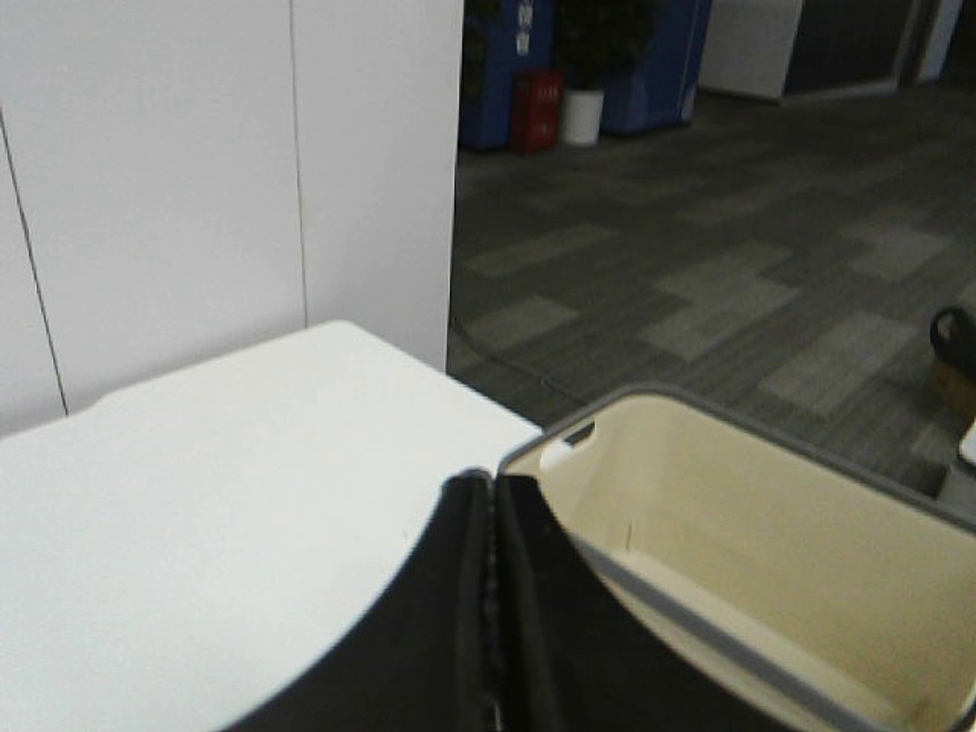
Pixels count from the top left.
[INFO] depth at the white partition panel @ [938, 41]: 721.8 centimetres
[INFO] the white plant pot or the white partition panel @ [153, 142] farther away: The white plant pot
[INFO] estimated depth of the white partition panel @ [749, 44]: 681.0 centimetres
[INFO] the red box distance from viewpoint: 520.3 centimetres
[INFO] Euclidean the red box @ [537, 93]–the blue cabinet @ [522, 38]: 40.4 centimetres
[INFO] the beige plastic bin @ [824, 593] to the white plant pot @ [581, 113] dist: 523.6 centimetres
